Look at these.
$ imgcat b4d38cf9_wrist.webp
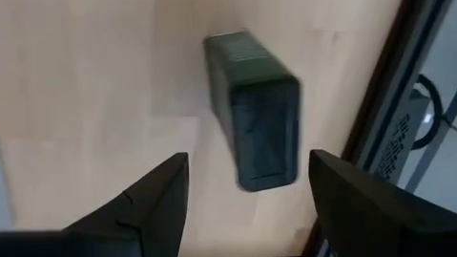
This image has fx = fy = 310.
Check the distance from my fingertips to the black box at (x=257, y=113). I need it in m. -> 0.026
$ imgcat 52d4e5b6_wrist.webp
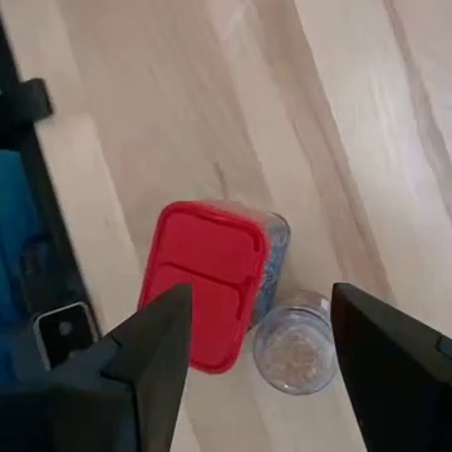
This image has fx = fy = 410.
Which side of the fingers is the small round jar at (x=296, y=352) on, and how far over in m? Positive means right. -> 0.021
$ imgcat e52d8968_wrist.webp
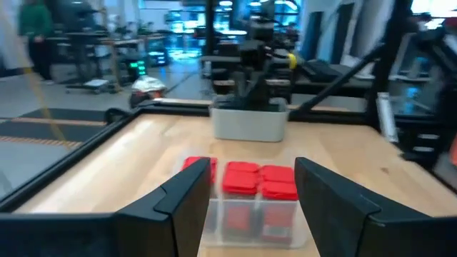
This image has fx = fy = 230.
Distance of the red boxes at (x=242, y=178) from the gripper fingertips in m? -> 0.192
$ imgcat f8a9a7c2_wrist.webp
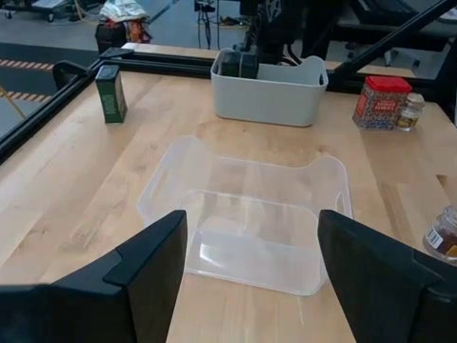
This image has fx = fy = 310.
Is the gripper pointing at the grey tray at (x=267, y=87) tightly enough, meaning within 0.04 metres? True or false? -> False.
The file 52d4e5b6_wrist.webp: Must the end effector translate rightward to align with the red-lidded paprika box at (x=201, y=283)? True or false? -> False.
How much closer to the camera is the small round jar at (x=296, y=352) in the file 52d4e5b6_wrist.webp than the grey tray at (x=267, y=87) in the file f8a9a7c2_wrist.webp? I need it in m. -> 0.319
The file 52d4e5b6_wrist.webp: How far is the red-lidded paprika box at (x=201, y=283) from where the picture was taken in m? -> 0.164
